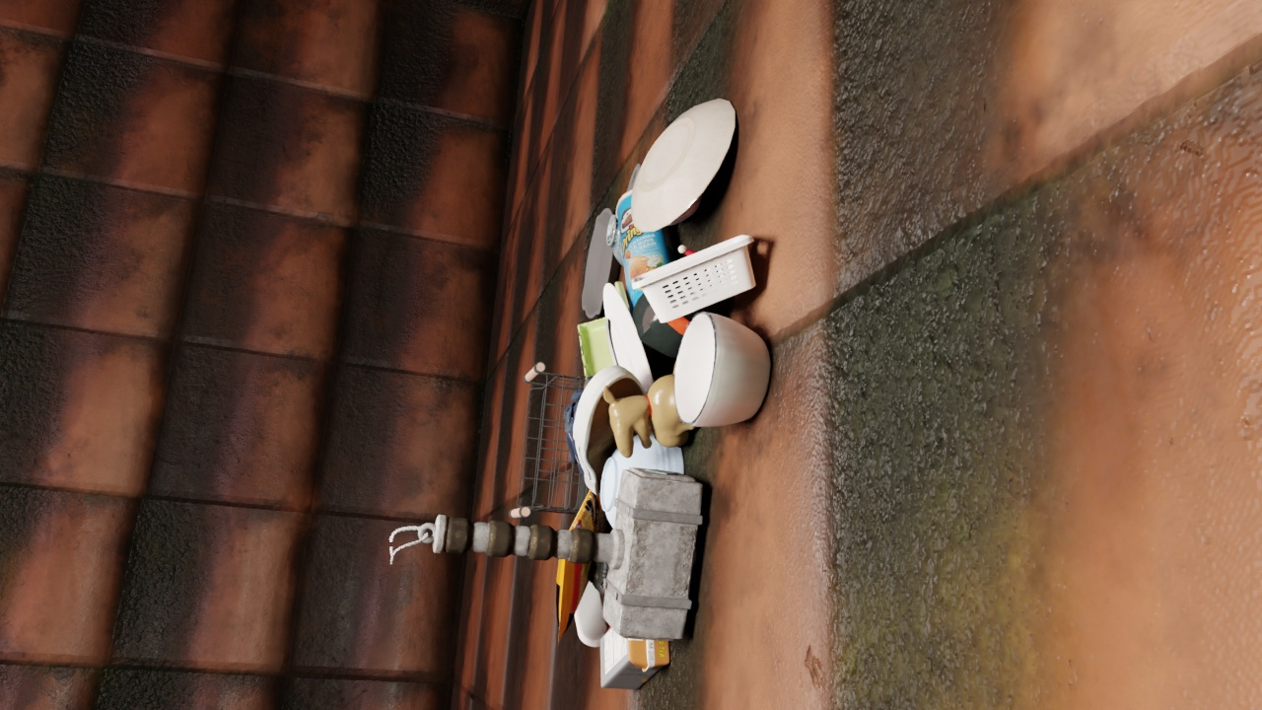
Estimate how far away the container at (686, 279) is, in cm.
92.9
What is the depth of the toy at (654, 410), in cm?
104.9
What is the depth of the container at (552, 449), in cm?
145.4
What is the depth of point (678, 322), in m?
0.96
